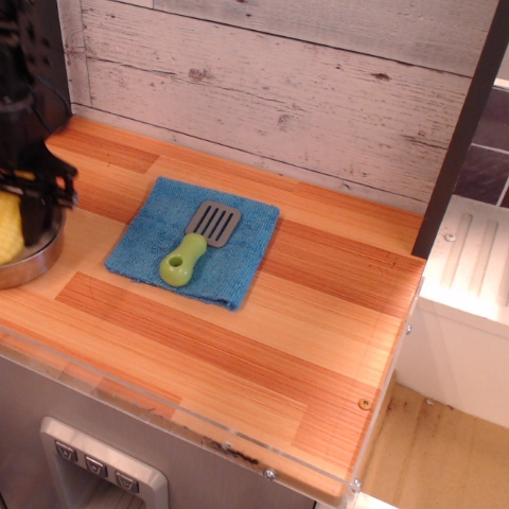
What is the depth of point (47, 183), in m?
0.43
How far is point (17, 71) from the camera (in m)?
0.39
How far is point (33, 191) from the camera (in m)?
0.43
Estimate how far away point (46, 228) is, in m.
0.47
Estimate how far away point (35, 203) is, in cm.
43.1
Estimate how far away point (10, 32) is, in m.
0.39
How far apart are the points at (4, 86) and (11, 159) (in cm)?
5.0
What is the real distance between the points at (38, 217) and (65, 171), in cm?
3.9
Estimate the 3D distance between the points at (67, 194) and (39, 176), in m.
0.02
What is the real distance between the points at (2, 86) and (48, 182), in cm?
7.2
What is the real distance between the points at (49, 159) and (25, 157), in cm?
1.6
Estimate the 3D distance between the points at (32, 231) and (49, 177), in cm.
4.1
